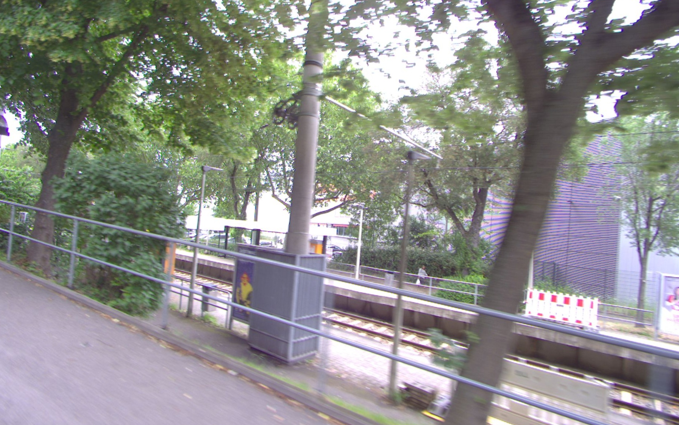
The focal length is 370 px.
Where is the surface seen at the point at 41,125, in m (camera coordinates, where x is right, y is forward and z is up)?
(-12.51, 15.60, 3.51)

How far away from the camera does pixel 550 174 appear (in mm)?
2925

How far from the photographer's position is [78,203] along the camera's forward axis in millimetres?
5553

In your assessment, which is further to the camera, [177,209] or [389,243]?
[389,243]

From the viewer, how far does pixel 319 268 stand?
7947 mm

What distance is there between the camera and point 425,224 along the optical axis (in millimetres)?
35045

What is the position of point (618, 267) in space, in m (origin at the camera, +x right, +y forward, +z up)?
(18.54, 25.01, -3.54)

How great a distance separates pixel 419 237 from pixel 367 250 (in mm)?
5698

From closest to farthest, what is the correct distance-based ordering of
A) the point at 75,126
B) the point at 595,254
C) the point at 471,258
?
the point at 75,126, the point at 471,258, the point at 595,254

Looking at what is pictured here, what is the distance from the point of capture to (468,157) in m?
23.5

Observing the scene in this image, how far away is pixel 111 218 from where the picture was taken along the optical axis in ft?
17.1

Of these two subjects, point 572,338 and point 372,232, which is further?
point 372,232

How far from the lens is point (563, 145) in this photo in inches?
114

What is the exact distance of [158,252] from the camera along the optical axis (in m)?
5.89

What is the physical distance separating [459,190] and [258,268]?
17.2 meters

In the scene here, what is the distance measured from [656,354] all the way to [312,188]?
10.9 m

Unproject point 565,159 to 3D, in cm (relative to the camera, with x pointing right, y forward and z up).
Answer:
(174, 291, 39)

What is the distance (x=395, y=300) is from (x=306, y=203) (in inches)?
376

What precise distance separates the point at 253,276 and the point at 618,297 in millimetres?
26352

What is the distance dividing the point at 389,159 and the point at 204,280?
44.1 feet

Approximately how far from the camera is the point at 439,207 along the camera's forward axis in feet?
86.1

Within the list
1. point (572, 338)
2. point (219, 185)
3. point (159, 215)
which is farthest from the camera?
point (219, 185)

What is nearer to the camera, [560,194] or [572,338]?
[560,194]
